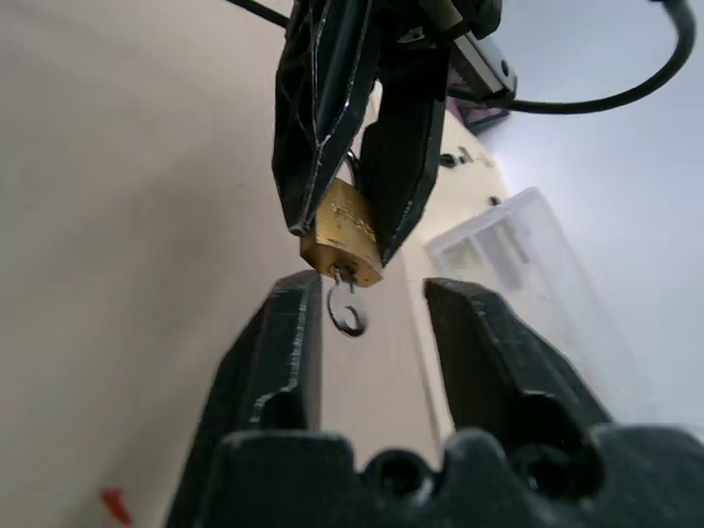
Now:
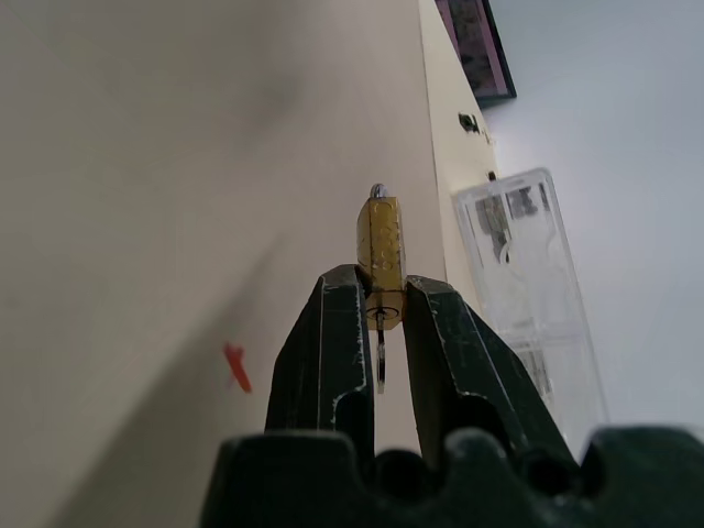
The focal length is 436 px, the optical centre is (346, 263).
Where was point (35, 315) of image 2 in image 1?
out of view
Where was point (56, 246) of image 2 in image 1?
out of view
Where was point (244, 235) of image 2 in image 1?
[93, 412]
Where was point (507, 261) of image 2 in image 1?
hidden
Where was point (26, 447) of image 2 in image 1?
out of view
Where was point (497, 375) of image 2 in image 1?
on the gripper
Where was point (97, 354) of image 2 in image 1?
out of view
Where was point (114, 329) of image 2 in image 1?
out of view
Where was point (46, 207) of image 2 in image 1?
out of view
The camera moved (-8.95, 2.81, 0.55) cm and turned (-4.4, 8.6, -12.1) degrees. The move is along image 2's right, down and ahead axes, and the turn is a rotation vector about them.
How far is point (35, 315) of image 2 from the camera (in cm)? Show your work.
Same point in image 1: out of view, so can't triangulate
Estimated depth ≈ 7.8 cm
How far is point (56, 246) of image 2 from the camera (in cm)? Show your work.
Same point in image 1: out of view, so can't triangulate
Estimated depth ≈ 8.4 cm
